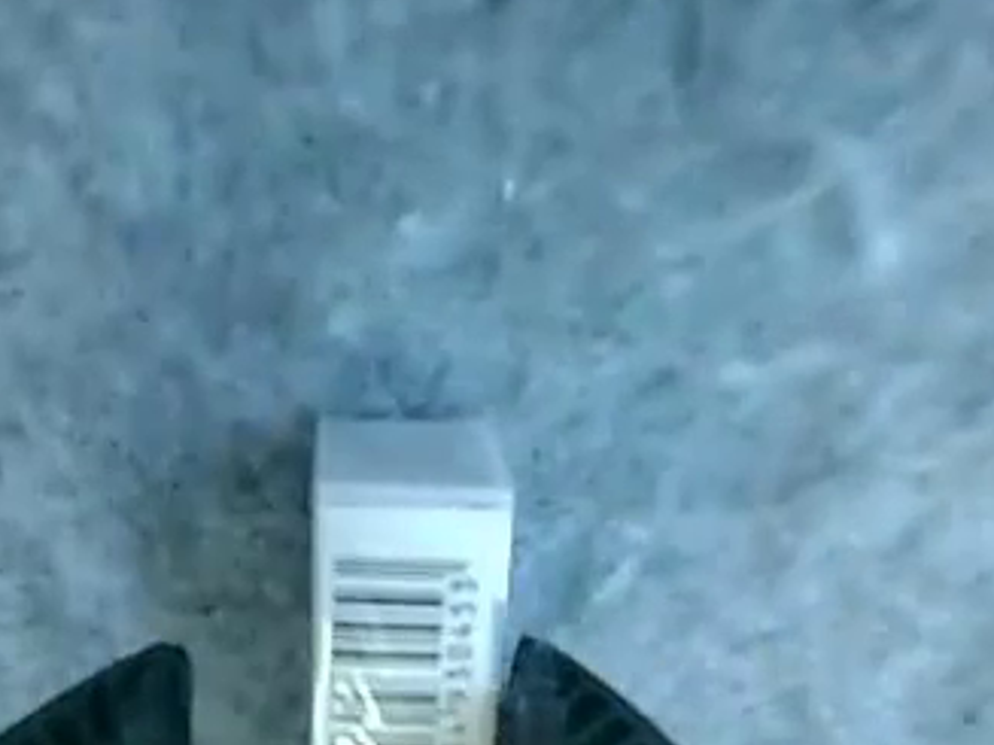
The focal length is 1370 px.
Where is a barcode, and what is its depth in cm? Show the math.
Position in the image: (402, 652)
Edge pixels: (329, 699), (460, 703)
Span in the image = √((460 - 329)² + (703 - 699)²) = 131 px
True span ≈ 1.2 cm
Distance from the camera = focal length × true span / span in the image = 1370 × 1.2 / 131 = 12.5 cm
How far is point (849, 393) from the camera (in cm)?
12.6
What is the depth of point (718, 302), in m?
0.123
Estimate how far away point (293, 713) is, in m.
0.138
